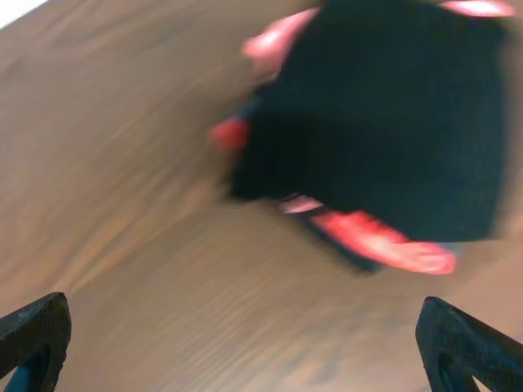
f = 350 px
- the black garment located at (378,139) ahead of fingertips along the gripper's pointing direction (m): 0.227
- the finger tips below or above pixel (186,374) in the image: above
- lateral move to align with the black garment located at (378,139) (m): right: 0.116
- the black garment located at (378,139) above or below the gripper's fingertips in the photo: above
